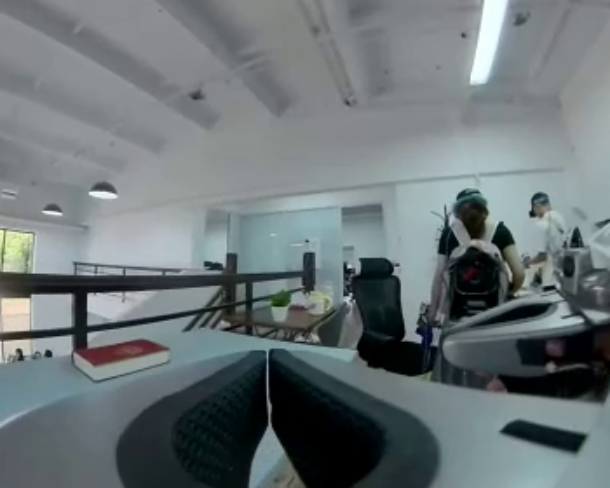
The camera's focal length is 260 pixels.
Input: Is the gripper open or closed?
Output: The gripper looks closed, with its two fingertips nearly touching.
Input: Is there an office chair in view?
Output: Yes, a black one.
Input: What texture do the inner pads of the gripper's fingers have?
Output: The black pads have a bumpy, grid-like texture.
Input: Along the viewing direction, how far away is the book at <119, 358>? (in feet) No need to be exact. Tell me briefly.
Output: Roughly 2 feet from the viewpoint.
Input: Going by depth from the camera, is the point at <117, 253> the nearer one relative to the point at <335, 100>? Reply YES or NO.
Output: NO
